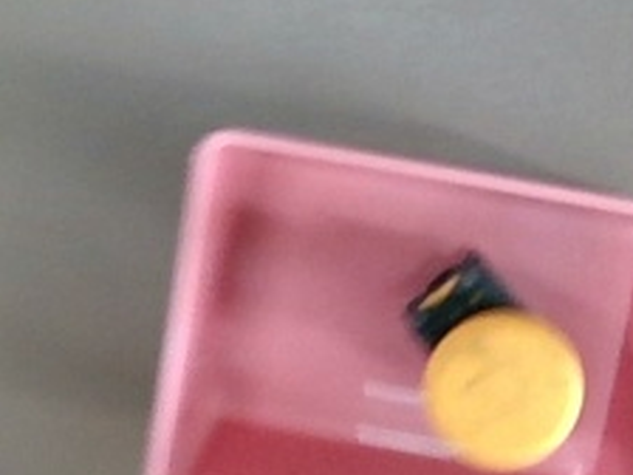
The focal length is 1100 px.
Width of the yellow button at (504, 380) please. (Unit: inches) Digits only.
1.5

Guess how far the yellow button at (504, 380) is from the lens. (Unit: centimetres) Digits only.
27.0

